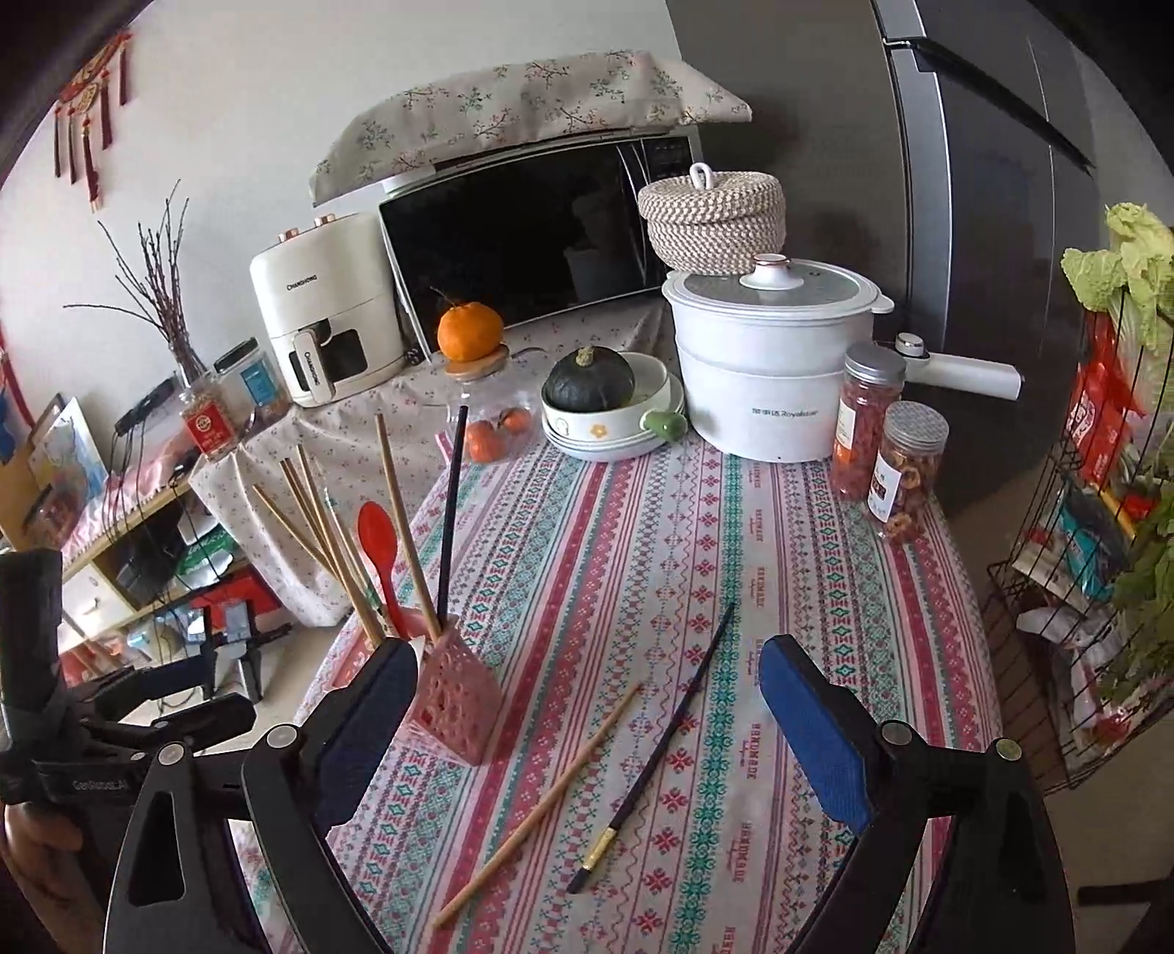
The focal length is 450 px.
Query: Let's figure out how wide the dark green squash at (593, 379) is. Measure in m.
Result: 0.10
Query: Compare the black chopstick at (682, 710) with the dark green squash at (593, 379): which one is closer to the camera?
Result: black chopstick
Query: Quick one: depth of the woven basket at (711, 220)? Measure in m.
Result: 0.36
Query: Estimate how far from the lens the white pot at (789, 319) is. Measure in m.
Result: 0.32
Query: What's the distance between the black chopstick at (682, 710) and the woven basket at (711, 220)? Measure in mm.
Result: 429
